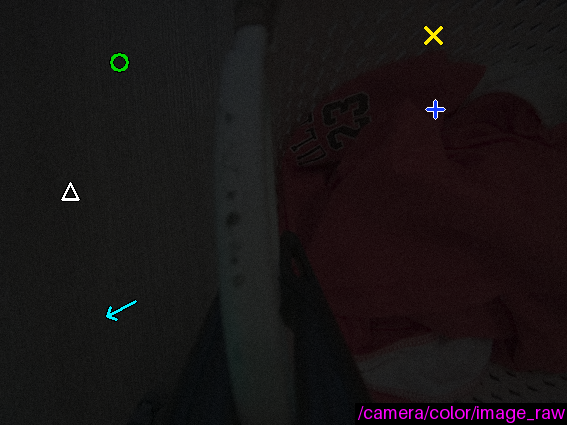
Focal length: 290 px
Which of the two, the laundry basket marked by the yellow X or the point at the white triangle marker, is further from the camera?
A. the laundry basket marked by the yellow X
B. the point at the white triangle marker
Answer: B.
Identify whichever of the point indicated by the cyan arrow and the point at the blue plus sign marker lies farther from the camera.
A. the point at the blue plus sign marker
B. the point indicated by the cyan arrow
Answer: B.
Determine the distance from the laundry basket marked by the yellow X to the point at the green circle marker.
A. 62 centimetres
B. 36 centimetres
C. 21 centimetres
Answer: B.
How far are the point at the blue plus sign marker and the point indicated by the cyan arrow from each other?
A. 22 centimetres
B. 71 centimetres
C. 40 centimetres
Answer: C.
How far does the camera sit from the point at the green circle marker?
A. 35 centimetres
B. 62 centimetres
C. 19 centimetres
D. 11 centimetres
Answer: A.
